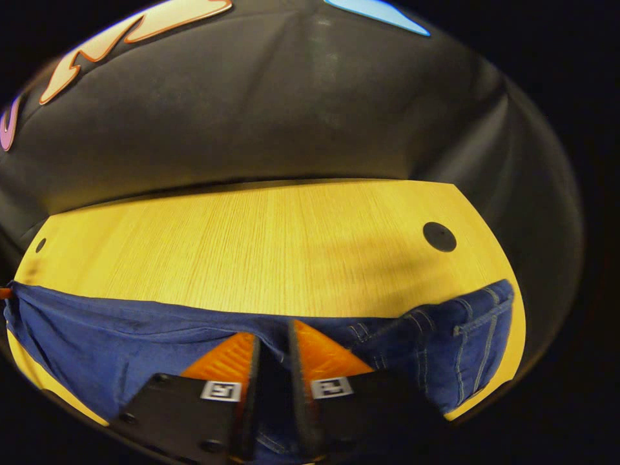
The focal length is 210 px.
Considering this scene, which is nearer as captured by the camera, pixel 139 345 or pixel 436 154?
pixel 139 345

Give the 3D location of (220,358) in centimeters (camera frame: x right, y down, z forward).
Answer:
(-4.2, 7.4, 8.0)

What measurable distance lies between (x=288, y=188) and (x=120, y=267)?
30.0 cm

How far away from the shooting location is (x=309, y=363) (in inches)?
3.26

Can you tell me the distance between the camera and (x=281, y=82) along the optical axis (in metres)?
0.215

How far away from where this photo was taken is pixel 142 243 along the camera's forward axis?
0.763ft

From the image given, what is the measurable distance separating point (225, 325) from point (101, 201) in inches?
19.10

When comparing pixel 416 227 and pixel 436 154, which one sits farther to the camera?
pixel 436 154

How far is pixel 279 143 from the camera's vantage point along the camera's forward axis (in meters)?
0.296

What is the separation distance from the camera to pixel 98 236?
0.761ft

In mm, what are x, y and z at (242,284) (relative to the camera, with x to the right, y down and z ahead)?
(-70, 63, 204)

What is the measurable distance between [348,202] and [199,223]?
223mm

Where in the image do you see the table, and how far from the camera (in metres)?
(248, 245), 0.243 metres

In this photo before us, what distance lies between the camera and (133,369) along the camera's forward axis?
0.304 feet

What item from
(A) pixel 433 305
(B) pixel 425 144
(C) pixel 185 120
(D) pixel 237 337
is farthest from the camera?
(B) pixel 425 144

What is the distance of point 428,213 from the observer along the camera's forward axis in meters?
0.302

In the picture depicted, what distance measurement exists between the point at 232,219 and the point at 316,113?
22.1 cm

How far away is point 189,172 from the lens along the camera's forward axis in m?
0.306
